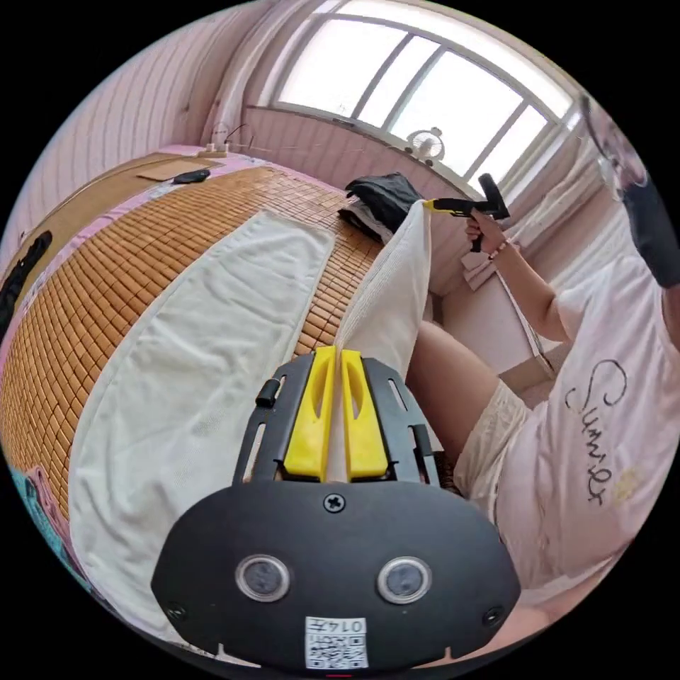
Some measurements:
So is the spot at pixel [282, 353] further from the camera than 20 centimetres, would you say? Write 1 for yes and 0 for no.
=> 1
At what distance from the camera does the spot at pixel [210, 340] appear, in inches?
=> about 9.9 inches
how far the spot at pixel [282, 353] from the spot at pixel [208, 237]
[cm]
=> about 33.4 centimetres
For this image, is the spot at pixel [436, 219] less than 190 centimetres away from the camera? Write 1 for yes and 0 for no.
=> 1
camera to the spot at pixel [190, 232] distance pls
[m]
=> about 0.329 metres
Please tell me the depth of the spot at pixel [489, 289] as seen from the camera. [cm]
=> about 106.2 centimetres
